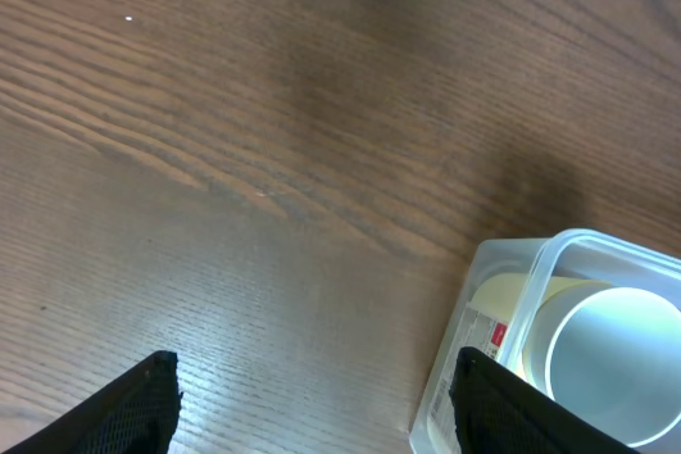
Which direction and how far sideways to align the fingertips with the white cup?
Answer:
Right by 6.8 inches.
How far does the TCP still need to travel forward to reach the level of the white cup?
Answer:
4.3 inches.
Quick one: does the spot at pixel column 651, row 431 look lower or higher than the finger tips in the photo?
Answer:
Lower.
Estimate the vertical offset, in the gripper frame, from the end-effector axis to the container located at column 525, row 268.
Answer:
Down by 1.8 inches.
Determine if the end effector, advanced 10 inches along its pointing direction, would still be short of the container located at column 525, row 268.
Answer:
No.
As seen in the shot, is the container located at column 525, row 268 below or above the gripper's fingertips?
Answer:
Above.
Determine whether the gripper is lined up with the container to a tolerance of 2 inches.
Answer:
No.
